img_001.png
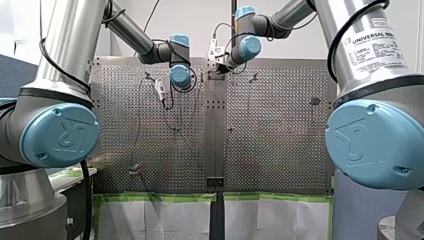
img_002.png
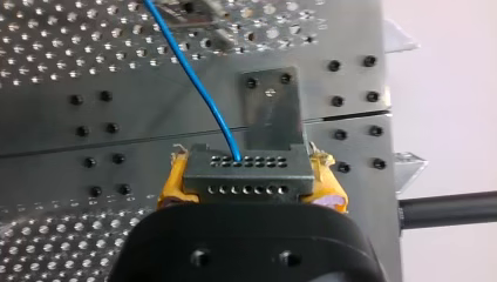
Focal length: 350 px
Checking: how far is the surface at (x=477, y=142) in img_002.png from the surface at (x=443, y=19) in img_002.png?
0.126 m
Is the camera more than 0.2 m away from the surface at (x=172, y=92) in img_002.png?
yes
